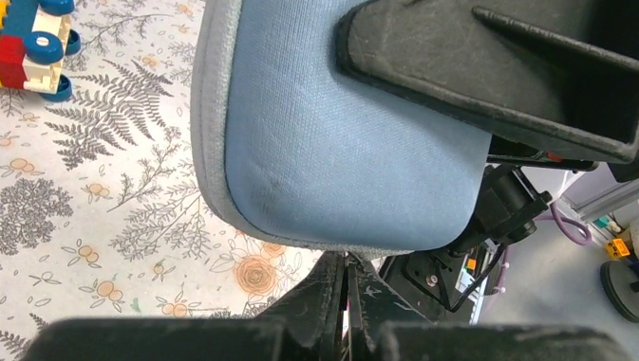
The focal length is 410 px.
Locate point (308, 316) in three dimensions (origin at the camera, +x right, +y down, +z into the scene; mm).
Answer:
(-2, 28, 81)

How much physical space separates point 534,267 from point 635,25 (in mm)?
578

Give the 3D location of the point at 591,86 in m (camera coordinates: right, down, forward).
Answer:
(0.073, -0.025, 0.105)

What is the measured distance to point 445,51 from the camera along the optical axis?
0.091 metres

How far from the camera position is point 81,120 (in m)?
0.410

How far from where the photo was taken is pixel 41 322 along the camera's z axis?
308 millimetres

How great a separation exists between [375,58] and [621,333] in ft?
2.487

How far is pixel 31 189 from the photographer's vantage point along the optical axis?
357mm

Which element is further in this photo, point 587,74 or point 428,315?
point 428,315

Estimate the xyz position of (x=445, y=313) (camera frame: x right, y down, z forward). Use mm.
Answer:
(151, 159, 469)

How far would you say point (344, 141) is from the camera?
9.1cm

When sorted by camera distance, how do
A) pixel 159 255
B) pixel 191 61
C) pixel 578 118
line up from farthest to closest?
pixel 191 61, pixel 159 255, pixel 578 118

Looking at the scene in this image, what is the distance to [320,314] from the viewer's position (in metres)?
0.083

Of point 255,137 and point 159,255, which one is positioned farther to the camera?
point 159,255

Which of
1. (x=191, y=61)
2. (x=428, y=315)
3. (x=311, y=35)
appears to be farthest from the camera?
(x=191, y=61)

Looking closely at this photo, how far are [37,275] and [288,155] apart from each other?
0.326 m

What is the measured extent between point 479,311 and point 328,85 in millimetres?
495

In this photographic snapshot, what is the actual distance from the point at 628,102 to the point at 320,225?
84 millimetres

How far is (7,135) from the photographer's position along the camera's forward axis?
0.373 m

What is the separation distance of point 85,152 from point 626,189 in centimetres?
80.8

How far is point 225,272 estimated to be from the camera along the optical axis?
38.9cm

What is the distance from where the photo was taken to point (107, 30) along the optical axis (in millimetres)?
485

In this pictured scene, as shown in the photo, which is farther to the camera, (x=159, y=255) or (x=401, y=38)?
(x=159, y=255)
